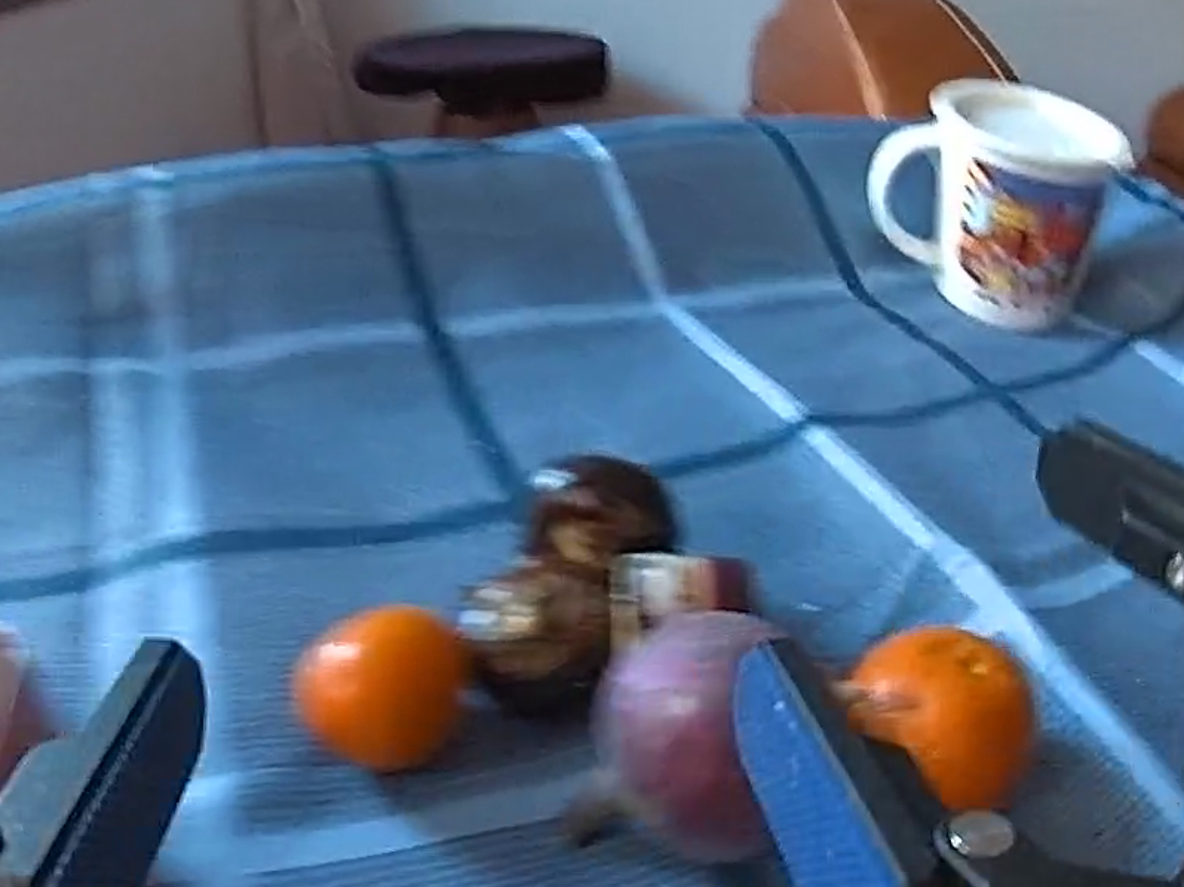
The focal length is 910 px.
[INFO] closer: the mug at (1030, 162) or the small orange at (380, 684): The small orange
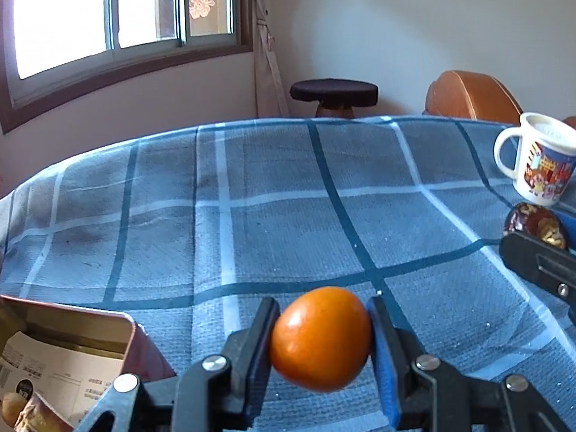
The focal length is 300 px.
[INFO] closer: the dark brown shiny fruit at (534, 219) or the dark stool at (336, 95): The dark brown shiny fruit
